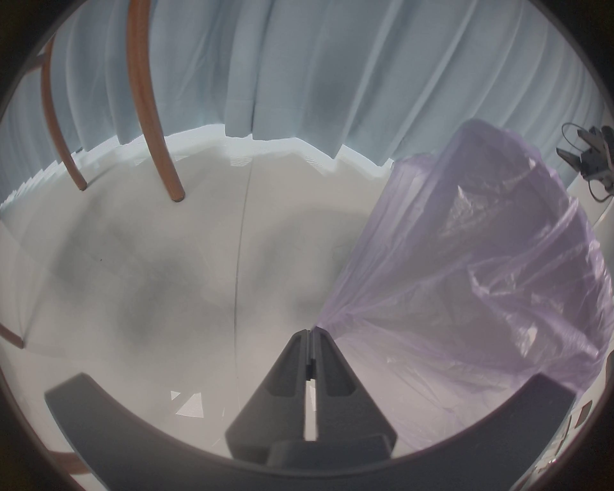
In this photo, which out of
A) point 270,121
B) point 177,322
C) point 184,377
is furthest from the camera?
point 270,121

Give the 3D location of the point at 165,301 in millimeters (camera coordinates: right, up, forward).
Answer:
(-188, -74, 171)

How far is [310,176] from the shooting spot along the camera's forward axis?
37.7 centimetres

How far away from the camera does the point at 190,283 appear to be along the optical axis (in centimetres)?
19.4

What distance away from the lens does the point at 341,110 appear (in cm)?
31.1

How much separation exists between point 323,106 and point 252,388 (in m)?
0.552

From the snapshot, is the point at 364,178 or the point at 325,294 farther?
the point at 364,178

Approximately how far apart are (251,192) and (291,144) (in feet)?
0.815

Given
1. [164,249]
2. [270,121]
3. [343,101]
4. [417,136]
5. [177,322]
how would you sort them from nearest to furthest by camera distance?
[177,322], [164,249], [343,101], [270,121], [417,136]

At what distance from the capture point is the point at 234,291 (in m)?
0.205

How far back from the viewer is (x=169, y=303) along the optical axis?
17.2cm

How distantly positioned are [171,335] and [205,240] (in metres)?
0.142

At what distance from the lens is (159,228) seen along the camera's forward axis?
0.709 ft

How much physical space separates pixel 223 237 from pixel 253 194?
0.357ft

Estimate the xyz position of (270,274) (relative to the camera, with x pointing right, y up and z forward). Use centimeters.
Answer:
(-5.2, -4.1, 23.1)

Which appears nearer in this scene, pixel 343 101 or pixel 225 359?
pixel 225 359

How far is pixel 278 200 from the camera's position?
1.016 feet

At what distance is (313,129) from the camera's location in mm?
389

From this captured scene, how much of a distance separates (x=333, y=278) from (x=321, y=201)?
0.166m

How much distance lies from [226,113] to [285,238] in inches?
12.85

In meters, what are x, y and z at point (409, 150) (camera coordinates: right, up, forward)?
(0.361, 0.334, 0.473)

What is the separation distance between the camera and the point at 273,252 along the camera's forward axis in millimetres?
250

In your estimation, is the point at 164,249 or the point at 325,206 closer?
the point at 164,249
